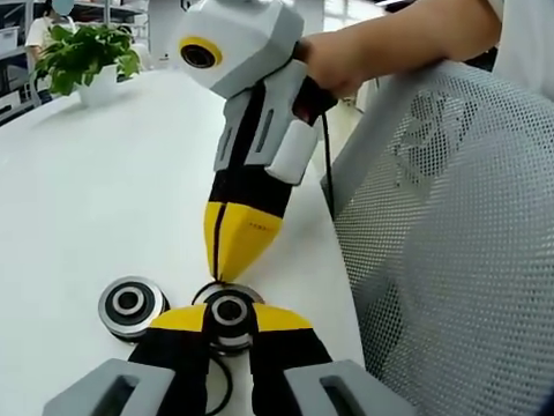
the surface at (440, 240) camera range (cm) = 15.1
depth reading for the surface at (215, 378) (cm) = 10.6
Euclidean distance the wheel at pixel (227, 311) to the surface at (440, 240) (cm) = 15.4
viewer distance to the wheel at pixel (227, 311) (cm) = 12.5
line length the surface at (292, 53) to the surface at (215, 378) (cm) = 19.3
